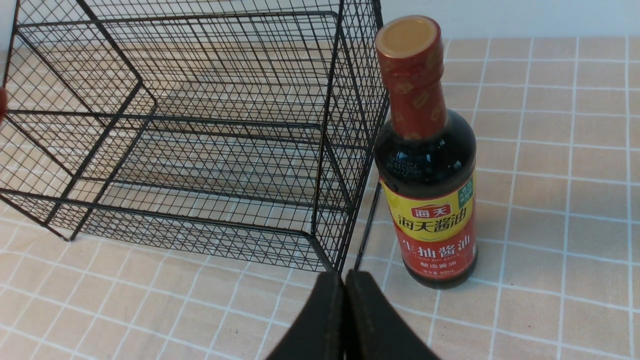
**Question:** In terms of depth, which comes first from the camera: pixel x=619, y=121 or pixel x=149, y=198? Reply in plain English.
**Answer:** Pretty sure it's pixel x=619, y=121.

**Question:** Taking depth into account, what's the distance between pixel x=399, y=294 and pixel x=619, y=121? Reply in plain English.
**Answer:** I'd say 27.6 cm.

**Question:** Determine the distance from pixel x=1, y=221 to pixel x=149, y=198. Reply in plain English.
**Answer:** I get 25.4 cm.

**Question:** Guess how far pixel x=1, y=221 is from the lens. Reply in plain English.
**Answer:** I'd estimate 64.6 cm.

